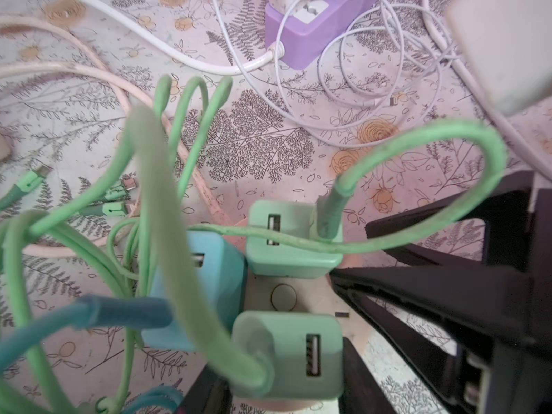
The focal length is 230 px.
Q: is pixel <224, 149> further away than 0.089 metres from cam
A: yes
Q: which one closer to camera, pixel <511, 280> or pixel <464, 80>?
A: pixel <511, 280>
Q: Is distance camera to pixel <104, 232> smaller than 0.4 metres?
A: yes
